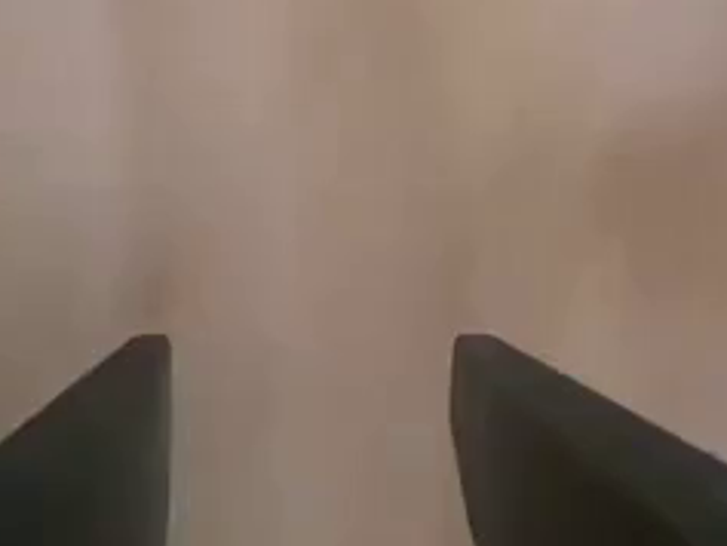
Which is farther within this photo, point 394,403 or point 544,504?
point 394,403

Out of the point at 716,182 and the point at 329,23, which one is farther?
the point at 716,182

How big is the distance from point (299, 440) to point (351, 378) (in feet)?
0.073

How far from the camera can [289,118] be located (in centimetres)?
28.0

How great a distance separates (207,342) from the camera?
270mm

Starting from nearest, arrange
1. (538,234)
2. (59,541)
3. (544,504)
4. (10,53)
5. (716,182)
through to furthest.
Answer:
(59,541) < (544,504) < (10,53) < (538,234) < (716,182)

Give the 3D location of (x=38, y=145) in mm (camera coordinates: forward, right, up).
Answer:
(257, -87, 34)

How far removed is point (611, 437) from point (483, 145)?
222mm

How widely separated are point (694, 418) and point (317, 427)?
11.8 centimetres

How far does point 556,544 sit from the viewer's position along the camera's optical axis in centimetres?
8.5

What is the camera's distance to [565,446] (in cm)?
8.2

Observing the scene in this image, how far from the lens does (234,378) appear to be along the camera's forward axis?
0.272m

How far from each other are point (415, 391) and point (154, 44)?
0.122 metres

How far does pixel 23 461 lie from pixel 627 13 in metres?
0.286

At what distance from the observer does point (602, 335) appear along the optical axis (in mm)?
309

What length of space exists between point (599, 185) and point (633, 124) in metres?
0.023

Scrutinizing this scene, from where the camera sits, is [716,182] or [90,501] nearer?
[90,501]

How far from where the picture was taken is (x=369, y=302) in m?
0.286

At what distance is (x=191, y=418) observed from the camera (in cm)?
26.7

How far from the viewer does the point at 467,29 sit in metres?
0.300

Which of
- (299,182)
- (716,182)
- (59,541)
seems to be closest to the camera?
(59,541)

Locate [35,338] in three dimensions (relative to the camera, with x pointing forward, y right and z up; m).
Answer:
(0.254, -0.086, -0.017)

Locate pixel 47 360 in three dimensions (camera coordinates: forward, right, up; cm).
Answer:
(25.5, -8.3, -2.3)
